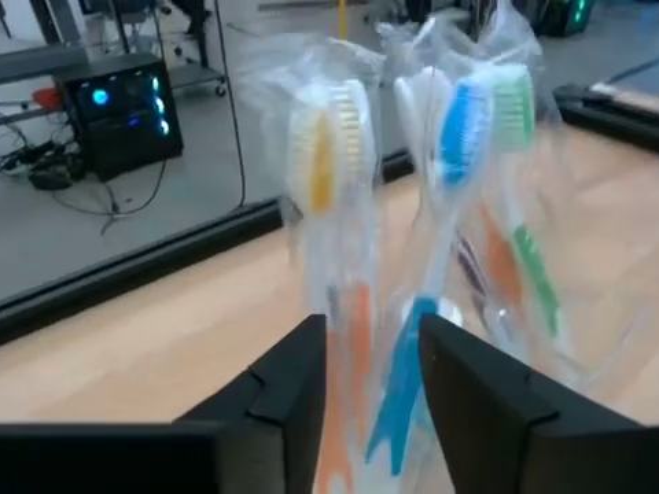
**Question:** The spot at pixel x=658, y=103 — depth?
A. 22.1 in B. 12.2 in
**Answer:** A. 22.1 in

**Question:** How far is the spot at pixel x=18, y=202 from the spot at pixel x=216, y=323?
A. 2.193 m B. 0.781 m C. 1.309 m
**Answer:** A. 2.193 m

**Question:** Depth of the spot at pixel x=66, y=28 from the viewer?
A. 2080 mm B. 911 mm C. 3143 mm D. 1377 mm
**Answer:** A. 2080 mm

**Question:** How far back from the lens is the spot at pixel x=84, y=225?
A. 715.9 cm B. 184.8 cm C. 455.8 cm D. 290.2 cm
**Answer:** B. 184.8 cm

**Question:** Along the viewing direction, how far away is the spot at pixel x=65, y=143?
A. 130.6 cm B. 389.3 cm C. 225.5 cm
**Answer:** C. 225.5 cm

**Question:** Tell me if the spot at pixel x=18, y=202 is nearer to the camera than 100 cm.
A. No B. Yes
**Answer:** A. No

